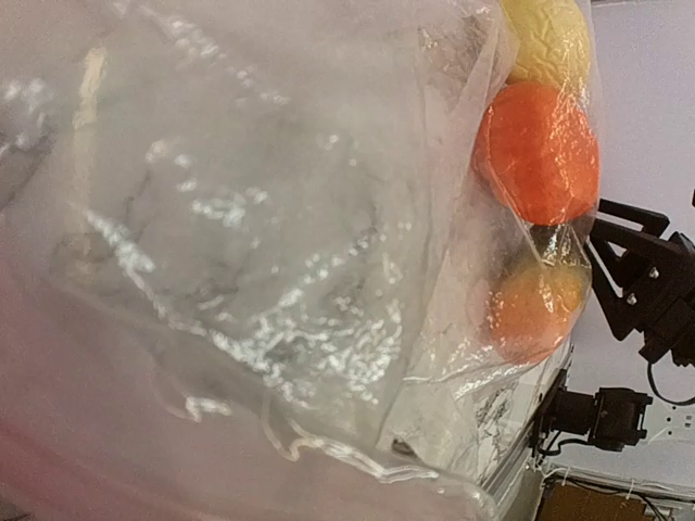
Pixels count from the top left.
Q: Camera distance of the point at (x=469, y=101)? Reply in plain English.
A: The scene depth at the point at (x=469, y=101) is 7.3 inches.
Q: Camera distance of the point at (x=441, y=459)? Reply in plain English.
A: The scene depth at the point at (x=441, y=459) is 7.3 inches.
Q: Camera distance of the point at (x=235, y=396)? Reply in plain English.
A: The scene depth at the point at (x=235, y=396) is 3.5 inches.
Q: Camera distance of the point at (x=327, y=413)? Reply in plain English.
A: The scene depth at the point at (x=327, y=413) is 4.5 inches.
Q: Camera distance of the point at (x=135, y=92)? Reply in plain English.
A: The scene depth at the point at (x=135, y=92) is 2.5 inches.
